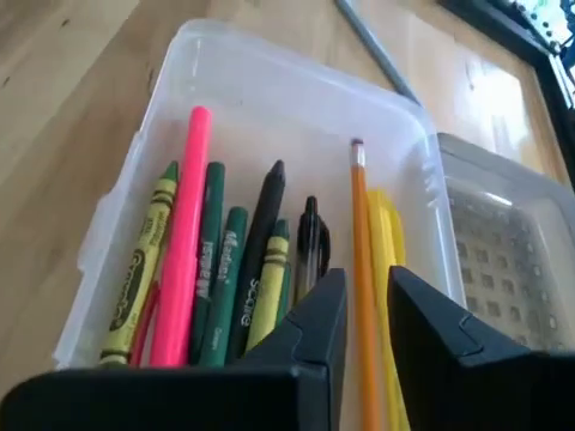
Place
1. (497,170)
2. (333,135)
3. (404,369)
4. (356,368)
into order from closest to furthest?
(404,369) < (356,368) < (333,135) < (497,170)

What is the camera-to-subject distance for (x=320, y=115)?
206 millimetres

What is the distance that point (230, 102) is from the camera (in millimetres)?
207

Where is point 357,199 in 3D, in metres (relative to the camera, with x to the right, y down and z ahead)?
(0.037, -0.008, 0.198)

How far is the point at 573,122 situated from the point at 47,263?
43.0cm

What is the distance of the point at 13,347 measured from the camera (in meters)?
0.12

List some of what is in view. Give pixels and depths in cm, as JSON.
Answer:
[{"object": "orange pencil", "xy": [358, 216], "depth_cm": 19.3}, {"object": "pink marker", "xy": [182, 240], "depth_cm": 14.7}]

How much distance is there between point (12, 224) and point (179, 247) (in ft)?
0.18

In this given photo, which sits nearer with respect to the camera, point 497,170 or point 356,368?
point 356,368

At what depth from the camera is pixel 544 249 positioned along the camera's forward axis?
0.822ft

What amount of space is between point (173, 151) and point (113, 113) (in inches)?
1.17

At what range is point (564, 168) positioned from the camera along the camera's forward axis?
0.34 meters

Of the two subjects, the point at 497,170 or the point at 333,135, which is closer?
the point at 333,135

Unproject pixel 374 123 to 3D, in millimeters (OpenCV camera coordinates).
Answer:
(48, -50, 207)

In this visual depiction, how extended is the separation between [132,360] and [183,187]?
6.7 centimetres

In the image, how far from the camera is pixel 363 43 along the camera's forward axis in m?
0.29

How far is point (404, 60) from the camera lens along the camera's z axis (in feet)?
1.00

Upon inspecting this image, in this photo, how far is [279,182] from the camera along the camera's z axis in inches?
6.94
